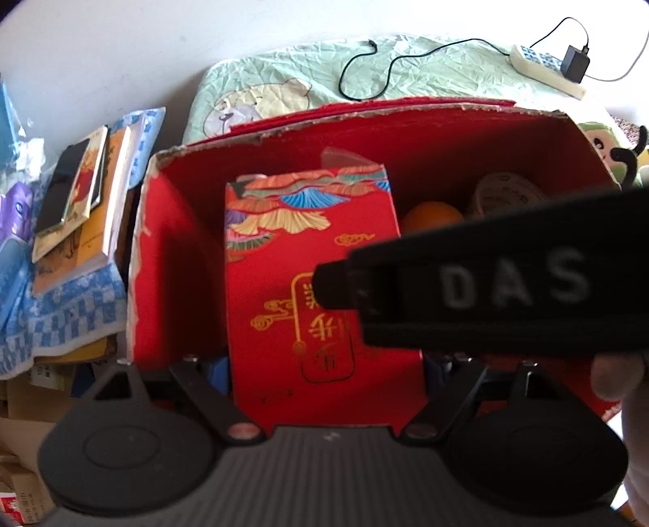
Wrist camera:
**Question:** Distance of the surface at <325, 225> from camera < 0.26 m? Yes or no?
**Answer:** Yes.

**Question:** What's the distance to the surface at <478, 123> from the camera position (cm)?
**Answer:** 16.7 cm.

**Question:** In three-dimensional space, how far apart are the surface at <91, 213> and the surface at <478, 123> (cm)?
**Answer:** 44.2 cm.

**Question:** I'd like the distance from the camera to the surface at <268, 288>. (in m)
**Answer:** 0.119 m.

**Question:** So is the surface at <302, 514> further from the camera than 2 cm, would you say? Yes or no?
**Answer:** Yes.

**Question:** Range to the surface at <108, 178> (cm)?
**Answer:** 33.1 cm.

